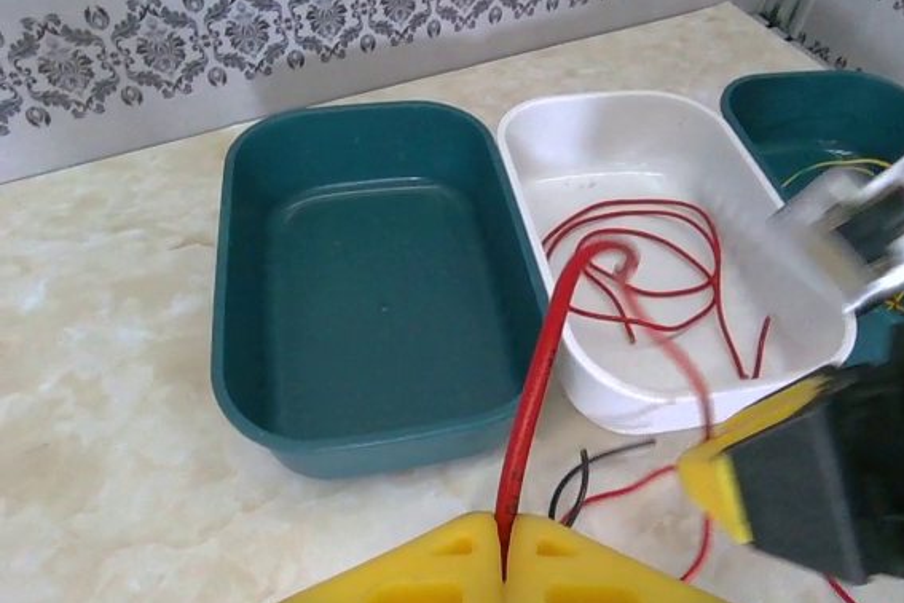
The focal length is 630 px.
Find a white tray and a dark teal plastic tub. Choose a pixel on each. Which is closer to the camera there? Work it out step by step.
White tray: at (576, 152), depth ~ 46.8 cm
Dark teal plastic tub: at (380, 303), depth ~ 39.4 cm
Compare the depths: 39.4 < 46.8
Closer to the camera: dark teal plastic tub
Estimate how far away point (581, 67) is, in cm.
58.0
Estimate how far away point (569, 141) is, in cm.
46.0
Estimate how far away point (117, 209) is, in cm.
43.1
